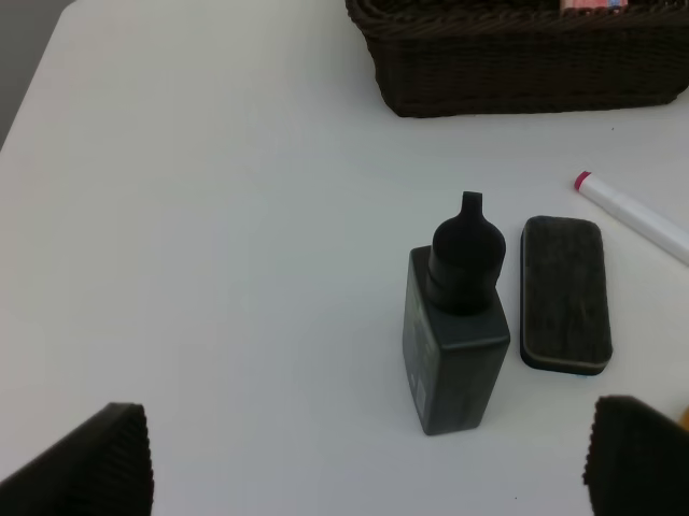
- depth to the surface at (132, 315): 433 millimetres
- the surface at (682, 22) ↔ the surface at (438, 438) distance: 324 millimetres
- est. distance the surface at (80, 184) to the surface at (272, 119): 158 millimetres
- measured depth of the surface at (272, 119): 540 millimetres
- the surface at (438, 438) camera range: 379 millimetres
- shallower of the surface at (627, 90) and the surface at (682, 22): the surface at (682, 22)
